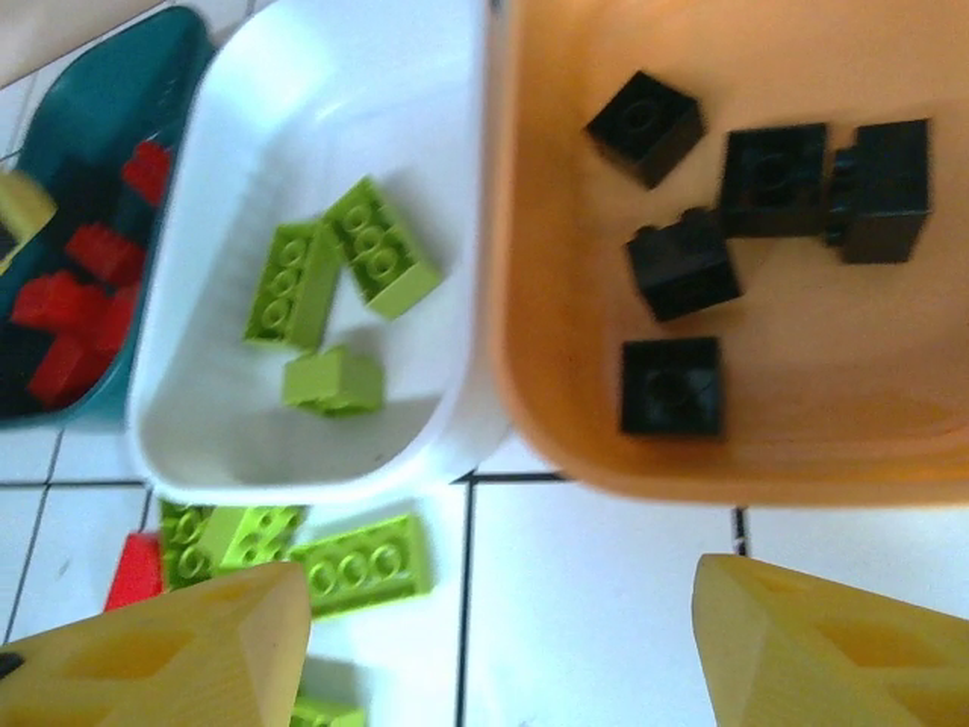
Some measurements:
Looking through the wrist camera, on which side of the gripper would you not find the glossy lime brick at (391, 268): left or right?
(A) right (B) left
A
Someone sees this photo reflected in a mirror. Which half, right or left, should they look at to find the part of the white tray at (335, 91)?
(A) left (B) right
B
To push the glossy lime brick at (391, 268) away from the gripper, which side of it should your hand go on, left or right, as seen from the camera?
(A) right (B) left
A
